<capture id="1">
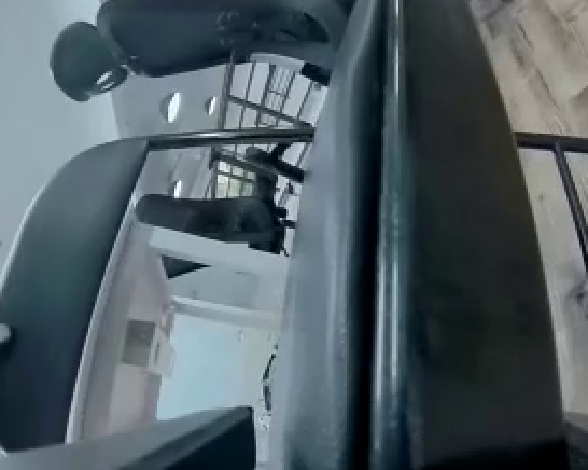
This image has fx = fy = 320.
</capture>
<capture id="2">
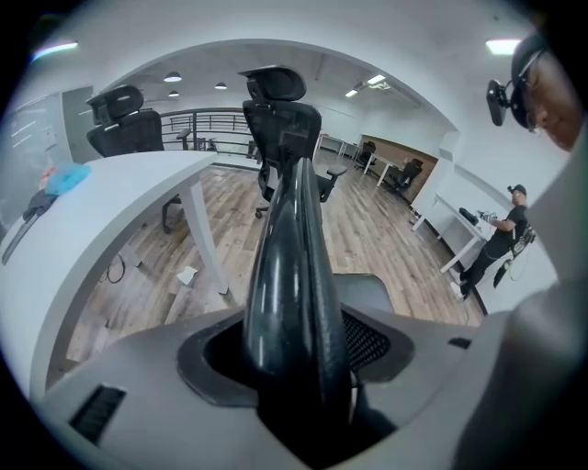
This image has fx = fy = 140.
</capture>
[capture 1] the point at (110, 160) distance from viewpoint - 46.7 centimetres.
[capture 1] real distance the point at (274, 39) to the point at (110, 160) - 64.7 centimetres.
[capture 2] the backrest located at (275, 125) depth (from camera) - 59.3 centimetres.
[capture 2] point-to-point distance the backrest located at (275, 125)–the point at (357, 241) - 134.7 centimetres.
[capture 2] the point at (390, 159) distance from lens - 392.2 centimetres.
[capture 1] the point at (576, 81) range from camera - 44.0 centimetres.
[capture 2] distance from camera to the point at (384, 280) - 115.7 centimetres.
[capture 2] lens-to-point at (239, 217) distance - 136.7 centimetres.
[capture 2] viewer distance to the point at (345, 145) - 533.6 centimetres.
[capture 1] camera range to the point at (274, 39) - 88.6 centimetres.
